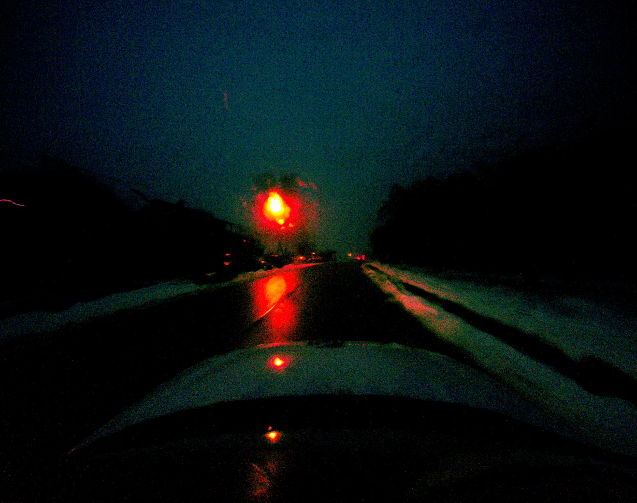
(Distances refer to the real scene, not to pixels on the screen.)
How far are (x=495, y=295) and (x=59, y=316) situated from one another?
36.3ft

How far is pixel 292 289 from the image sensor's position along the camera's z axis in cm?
1000

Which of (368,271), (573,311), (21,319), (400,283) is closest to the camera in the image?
(21,319)

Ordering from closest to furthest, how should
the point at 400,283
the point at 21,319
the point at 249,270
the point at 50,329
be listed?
the point at 50,329 < the point at 21,319 < the point at 400,283 < the point at 249,270

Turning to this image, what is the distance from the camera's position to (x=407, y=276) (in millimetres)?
12537

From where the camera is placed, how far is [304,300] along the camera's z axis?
7558mm

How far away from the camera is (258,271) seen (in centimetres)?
1835

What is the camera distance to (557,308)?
5.49 m

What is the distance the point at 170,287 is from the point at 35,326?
522 centimetres

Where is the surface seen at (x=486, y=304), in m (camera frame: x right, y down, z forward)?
(3.90, 1.27, 5.69)

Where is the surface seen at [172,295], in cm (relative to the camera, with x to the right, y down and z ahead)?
(-502, 151, 796)

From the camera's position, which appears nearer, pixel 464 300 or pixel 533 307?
pixel 533 307

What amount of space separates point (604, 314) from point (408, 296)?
429 centimetres

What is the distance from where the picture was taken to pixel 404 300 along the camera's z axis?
22.4 feet

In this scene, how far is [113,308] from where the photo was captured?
606 cm

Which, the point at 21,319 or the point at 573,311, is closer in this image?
the point at 21,319

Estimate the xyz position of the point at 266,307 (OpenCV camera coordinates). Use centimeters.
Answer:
(-160, 161, 675)

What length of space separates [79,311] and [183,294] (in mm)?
2902

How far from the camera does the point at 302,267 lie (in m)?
27.0

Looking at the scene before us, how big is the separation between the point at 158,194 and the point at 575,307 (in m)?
9.20

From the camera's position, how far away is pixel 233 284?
11596mm

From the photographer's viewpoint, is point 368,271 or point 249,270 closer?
point 368,271

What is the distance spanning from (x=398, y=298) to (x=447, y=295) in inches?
60.6
